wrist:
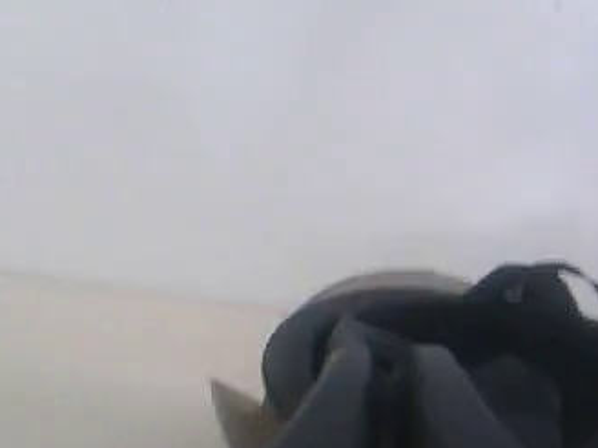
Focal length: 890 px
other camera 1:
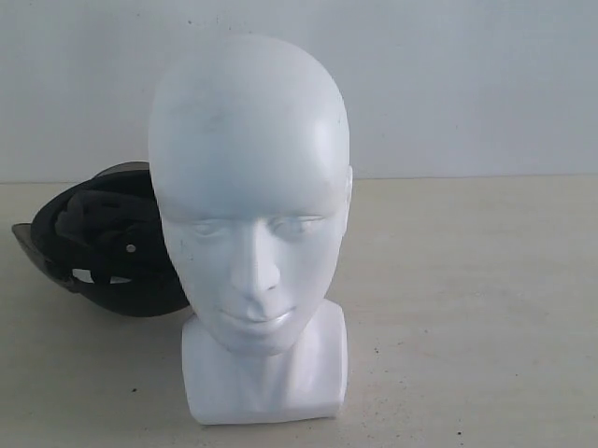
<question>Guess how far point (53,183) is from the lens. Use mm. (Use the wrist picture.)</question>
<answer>763 mm</answer>
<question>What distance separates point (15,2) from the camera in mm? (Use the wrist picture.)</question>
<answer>709 mm</answer>
